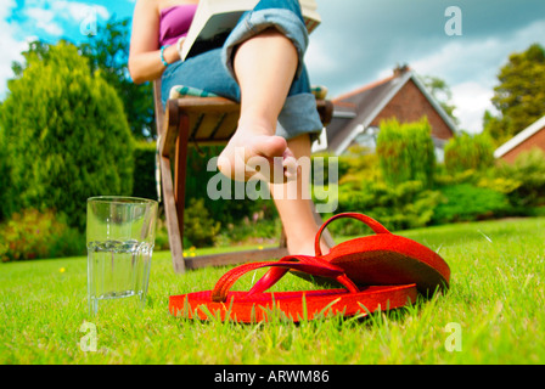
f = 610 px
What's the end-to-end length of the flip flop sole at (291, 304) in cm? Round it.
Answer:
25
